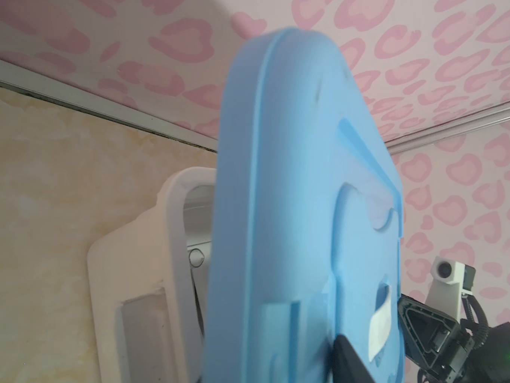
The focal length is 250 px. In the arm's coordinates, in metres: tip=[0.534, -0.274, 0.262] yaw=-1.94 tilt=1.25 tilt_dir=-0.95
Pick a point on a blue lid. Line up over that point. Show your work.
Blue lid: at (301, 114)
Going straight down, the gripper lands at: (127, 347)
Offset right in the picture ≈ -0.049 m, after correcting for the viewing angle (in raw pixels, the point is right of the landing spot)
Offset up in the picture ≈ 0.051 m
Picture right, in the arm's axes = (cos(yaw), sin(yaw)) = (cos(-1.94), sin(-1.94)) = (-0.361, -0.933)
Picture up, in the arm's axes = (-sin(yaw), cos(yaw)) = (0.933, -0.361)
Move = offset right × picture right + offset up × picture up = -0.049 × (-0.361, -0.933) + 0.051 × (0.933, -0.361) = (0.065, 0.027) m
New position = tip + move = (0.534, -0.274) + (0.065, 0.027) = (0.599, -0.247) m
Distance to move = √(0.065² + 0.027²) = 0.070 m
Lined up already (within 0.02 m)? 0.070 ≥ 0.02, so no
